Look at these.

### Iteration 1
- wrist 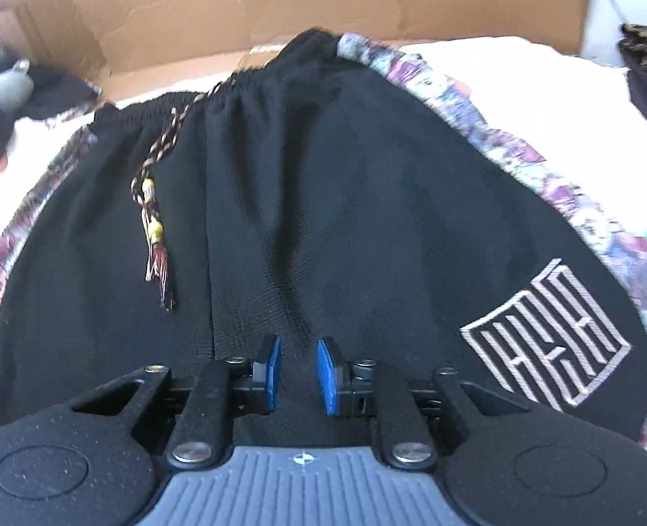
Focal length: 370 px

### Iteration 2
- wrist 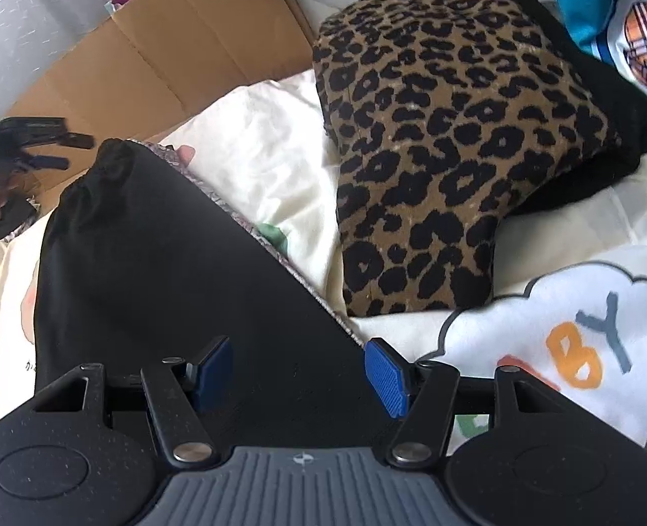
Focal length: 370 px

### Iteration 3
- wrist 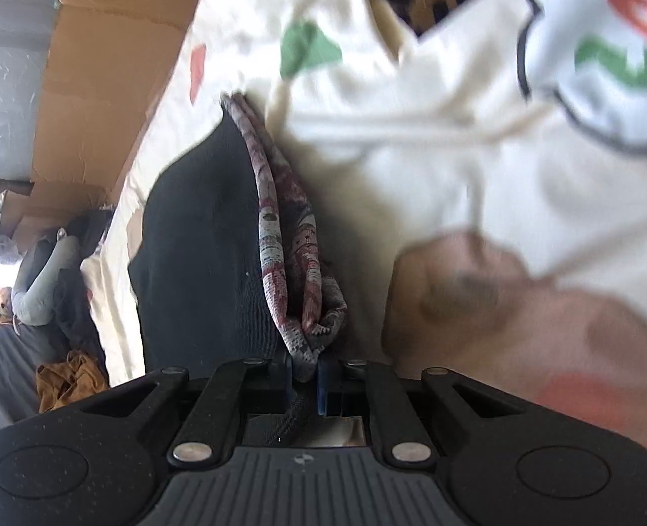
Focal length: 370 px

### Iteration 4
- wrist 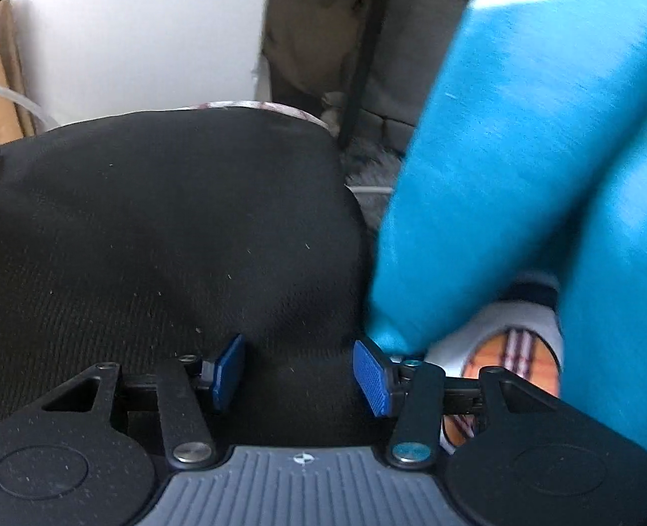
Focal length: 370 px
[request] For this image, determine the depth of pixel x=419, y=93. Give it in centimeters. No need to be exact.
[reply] approx. 43 cm
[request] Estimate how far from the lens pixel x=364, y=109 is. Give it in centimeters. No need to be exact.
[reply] approx. 45 cm
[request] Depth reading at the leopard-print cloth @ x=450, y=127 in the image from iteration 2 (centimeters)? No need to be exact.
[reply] approx. 21 cm
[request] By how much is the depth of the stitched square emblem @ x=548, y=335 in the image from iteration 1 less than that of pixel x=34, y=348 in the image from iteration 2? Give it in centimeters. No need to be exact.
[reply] 19 cm
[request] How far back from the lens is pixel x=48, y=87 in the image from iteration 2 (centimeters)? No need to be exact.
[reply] approx. 47 cm
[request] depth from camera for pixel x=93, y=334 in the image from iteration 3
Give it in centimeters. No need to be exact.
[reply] approx. 66 cm
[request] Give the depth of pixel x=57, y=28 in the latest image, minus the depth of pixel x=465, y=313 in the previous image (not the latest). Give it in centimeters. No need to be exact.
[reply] 5 cm
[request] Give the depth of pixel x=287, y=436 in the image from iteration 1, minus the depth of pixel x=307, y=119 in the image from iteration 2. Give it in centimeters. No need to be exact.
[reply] -18 cm
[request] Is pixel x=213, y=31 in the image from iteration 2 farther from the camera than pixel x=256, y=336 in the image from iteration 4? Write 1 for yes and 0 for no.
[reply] 1
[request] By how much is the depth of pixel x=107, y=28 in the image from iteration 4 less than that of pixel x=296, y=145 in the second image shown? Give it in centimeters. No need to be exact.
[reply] 14 cm
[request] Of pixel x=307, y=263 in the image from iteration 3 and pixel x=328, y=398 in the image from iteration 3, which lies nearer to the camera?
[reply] pixel x=328, y=398 in the image from iteration 3
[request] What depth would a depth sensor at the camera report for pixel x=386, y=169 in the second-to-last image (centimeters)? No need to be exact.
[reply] approx. 18 cm
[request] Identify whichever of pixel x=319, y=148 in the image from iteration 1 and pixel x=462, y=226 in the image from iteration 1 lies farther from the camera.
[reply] pixel x=319, y=148 in the image from iteration 1
